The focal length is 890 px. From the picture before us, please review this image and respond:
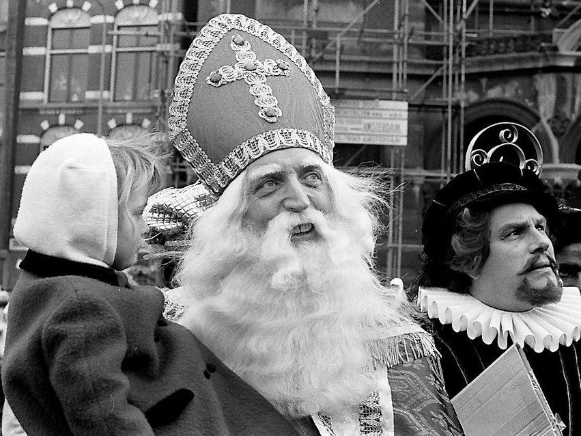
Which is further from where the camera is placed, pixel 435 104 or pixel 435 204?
pixel 435 104

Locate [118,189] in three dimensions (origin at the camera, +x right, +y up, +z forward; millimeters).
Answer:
(-439, 72, 2287)

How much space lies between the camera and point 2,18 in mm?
17879

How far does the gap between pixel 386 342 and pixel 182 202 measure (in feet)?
5.78

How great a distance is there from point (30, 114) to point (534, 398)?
16.0 metres

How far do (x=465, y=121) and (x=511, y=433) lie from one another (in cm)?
1118

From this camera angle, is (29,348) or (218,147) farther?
(218,147)

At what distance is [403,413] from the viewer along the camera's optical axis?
8.40ft

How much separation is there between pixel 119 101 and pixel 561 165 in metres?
8.33

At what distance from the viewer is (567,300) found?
3424mm

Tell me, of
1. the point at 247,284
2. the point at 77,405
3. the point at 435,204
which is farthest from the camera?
the point at 435,204

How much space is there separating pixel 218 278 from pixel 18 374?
0.73 metres

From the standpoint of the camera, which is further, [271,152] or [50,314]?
[271,152]

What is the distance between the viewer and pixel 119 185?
2291 mm

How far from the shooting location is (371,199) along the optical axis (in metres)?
2.86

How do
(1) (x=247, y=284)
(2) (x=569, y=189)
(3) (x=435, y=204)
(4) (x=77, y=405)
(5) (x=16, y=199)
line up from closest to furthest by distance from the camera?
(4) (x=77, y=405), (1) (x=247, y=284), (3) (x=435, y=204), (2) (x=569, y=189), (5) (x=16, y=199)

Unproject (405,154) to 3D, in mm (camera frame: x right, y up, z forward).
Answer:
(1741, 963, 13477)

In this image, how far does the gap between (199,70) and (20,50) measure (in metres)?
15.6

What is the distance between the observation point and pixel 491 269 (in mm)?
3277

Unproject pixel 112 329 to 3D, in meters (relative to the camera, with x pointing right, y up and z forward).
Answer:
(-0.41, -0.25, 2.06)

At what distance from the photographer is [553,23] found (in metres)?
14.3

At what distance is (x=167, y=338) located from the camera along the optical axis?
231 cm

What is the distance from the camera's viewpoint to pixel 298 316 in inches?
99.0
